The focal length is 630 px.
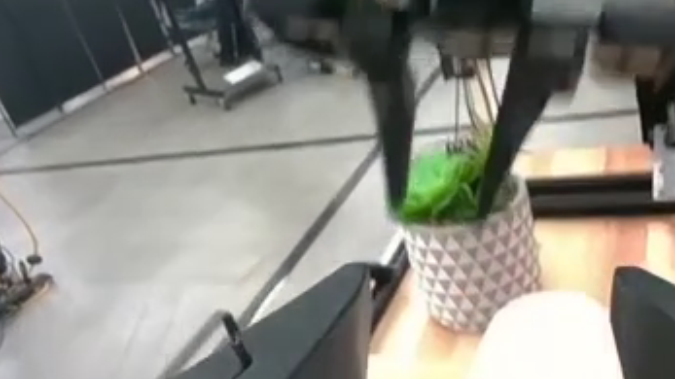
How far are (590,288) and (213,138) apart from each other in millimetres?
3746

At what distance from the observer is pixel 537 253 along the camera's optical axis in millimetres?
715

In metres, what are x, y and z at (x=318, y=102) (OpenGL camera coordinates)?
(-0.114, 0.581, -4.241)

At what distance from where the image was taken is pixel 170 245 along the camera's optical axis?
10.038 ft

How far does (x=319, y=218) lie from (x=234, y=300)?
0.559 metres

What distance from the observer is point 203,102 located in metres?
4.996

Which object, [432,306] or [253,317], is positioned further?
[253,317]

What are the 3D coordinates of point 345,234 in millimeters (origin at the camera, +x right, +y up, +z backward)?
(41, -185, -2657)

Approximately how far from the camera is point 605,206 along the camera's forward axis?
73.6 centimetres

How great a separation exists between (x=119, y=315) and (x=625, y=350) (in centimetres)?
273.7

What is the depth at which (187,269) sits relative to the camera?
280.1 centimetres

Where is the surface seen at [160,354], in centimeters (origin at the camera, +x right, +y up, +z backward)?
(-60.5, -57.7, -232.4)

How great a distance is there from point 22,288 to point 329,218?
1397mm

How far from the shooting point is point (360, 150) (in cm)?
334.0

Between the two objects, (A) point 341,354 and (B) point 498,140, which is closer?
(A) point 341,354

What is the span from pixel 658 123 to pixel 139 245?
269.1 centimetres

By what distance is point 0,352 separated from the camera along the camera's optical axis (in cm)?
267.7

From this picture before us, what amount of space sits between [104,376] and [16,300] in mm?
922

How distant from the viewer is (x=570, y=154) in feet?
2.865

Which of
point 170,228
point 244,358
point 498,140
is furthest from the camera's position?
point 170,228

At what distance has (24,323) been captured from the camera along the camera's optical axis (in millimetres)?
2839

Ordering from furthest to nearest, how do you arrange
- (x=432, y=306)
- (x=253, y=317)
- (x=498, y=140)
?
(x=253, y=317) → (x=432, y=306) → (x=498, y=140)

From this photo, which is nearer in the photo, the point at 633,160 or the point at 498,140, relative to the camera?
the point at 498,140
